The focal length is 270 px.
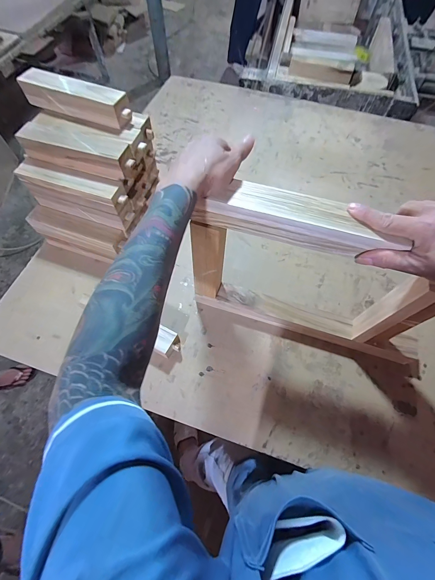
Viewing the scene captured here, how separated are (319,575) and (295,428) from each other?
35.1cm

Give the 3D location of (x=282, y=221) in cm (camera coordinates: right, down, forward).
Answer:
(7.8, -8.3, 33.0)

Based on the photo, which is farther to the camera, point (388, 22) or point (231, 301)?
point (388, 22)

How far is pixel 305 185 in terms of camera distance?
0.786 meters

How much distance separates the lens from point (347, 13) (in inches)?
58.55

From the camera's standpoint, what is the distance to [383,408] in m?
0.526

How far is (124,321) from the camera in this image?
227 mm

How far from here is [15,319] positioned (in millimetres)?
577

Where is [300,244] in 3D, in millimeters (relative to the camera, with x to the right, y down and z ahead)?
(108, -59, 355)

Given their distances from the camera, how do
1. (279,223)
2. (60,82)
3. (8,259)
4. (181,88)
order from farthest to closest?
1. (8,259)
2. (181,88)
3. (60,82)
4. (279,223)

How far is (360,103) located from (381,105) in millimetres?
68

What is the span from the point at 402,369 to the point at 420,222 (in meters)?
0.404

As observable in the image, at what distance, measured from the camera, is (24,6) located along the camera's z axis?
1403mm

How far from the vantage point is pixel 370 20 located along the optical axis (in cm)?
153.4

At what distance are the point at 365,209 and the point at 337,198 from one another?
528mm

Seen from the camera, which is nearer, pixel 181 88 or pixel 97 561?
pixel 97 561

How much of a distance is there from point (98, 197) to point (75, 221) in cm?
11.9

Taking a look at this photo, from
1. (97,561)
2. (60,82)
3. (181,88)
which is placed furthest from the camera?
(181,88)

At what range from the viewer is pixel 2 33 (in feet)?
4.382

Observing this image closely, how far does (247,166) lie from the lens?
80.4cm

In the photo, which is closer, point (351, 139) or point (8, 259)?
point (351, 139)

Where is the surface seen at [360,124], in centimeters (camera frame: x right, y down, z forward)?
(47.8, -55.1, 91.2)

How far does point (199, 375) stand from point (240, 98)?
96.7 centimetres
